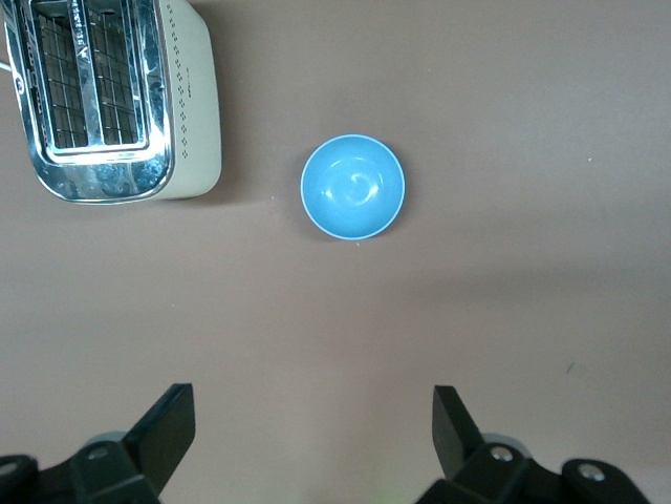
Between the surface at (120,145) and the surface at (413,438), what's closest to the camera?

the surface at (120,145)

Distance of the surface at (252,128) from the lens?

approx. 56.9cm

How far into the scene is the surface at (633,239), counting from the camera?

approx. 56.9cm

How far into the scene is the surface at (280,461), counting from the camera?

approx. 64.9cm

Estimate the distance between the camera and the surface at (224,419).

approx. 64.1cm

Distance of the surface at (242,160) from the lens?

approx. 57.6cm

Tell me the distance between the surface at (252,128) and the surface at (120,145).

approx. 19.7cm

